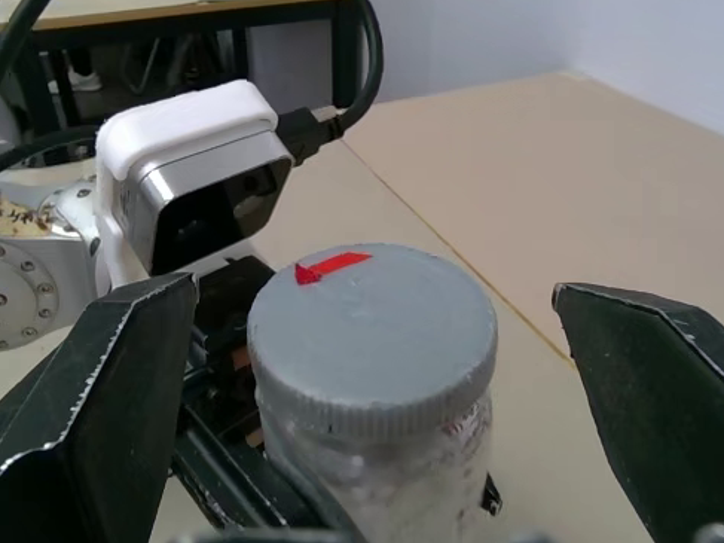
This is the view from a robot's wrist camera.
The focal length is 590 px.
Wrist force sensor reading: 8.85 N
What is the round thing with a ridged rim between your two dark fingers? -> It's a jar with a grey screw-on lid.
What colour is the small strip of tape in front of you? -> Red.
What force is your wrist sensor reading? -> My wrist force sensor reads 8.85 N.
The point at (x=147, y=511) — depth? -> 3.0 inches
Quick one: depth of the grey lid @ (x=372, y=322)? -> 4.3 inches
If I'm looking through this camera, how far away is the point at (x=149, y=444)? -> 3.0 inches
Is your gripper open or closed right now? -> It's open.
